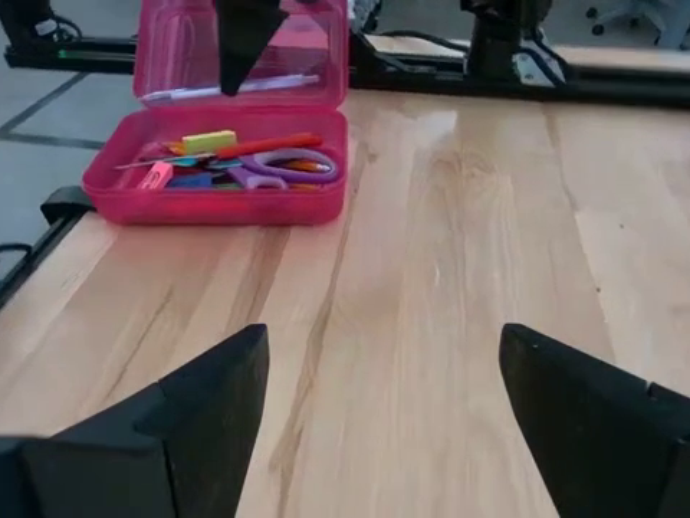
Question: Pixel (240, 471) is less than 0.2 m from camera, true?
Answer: Yes.

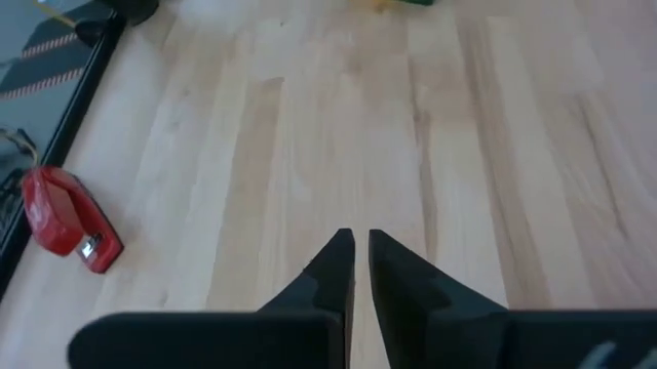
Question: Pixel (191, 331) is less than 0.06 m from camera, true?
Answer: Yes.

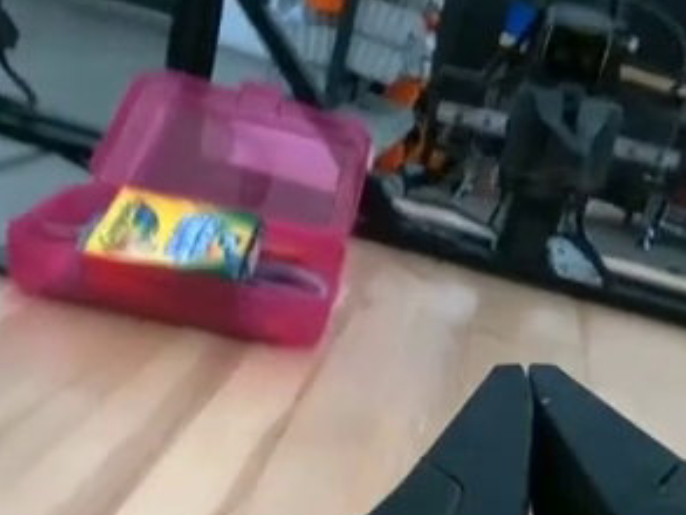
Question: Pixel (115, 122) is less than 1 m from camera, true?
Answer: Yes.

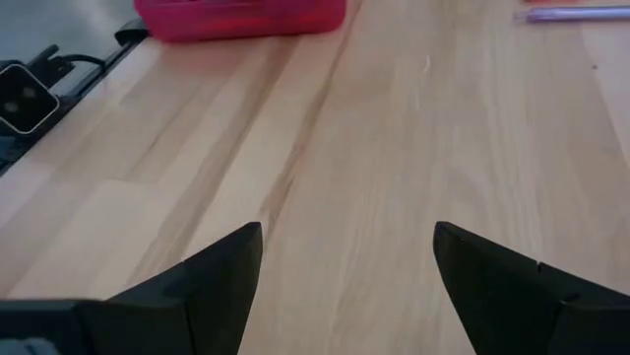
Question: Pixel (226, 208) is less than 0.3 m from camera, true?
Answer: Yes.

